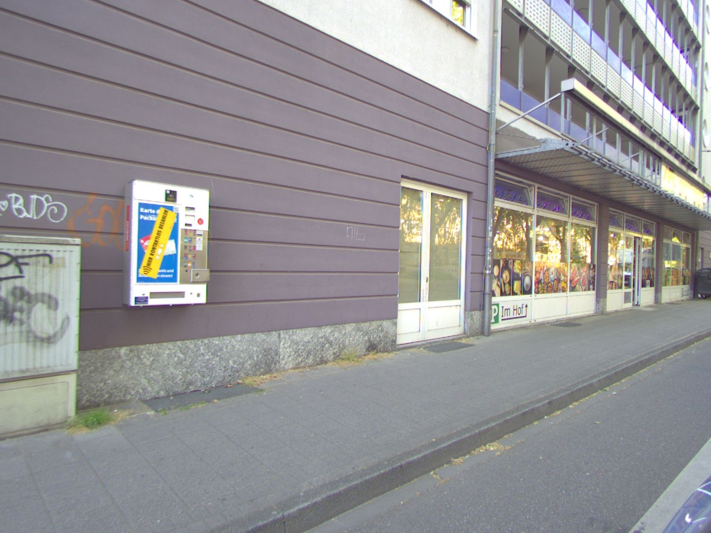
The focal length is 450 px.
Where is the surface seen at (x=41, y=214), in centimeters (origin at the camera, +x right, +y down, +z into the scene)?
(-247, -39, 353)

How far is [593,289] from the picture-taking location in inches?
487

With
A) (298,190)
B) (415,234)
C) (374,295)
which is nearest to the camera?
(298,190)

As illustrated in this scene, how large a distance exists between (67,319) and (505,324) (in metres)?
7.66

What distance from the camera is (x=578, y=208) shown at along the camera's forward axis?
13.3m

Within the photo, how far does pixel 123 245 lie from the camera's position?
12.9ft

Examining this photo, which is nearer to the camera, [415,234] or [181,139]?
[181,139]

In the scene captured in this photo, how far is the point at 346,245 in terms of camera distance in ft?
19.1

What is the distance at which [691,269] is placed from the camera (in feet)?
69.2

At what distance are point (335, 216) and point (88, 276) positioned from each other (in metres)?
2.85

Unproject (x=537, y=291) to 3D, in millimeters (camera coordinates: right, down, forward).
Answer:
(3985, 517, 10024)

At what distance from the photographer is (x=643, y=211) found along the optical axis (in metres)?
15.1

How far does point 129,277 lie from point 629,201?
1441 cm

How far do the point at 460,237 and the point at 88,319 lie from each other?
5.91 meters

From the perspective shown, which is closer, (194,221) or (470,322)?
(194,221)

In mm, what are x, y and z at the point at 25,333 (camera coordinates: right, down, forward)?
(-2353, 458, 3197)

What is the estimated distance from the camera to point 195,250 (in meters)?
4.12

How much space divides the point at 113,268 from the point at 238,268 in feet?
3.99

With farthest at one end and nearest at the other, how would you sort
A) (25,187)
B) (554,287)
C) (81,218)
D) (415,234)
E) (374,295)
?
(554,287) → (415,234) → (374,295) → (81,218) → (25,187)

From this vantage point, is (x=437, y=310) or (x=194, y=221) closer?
(x=194, y=221)

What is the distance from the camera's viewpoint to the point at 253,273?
4876mm

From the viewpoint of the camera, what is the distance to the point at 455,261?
25.7 feet

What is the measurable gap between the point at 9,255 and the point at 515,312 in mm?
8472
